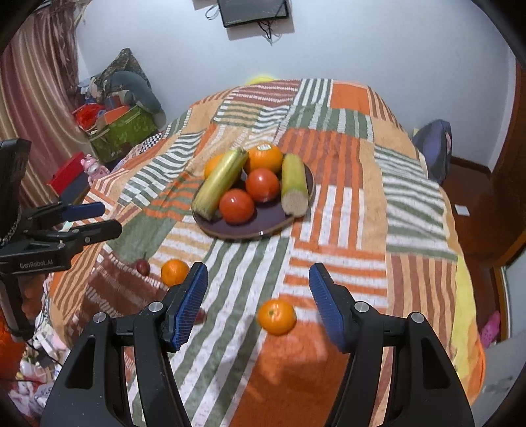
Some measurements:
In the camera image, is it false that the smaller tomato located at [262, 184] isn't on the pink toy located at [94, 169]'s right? yes
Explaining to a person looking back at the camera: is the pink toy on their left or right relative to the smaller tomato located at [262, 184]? right
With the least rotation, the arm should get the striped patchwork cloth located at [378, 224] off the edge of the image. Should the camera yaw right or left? left
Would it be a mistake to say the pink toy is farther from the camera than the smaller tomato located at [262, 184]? no
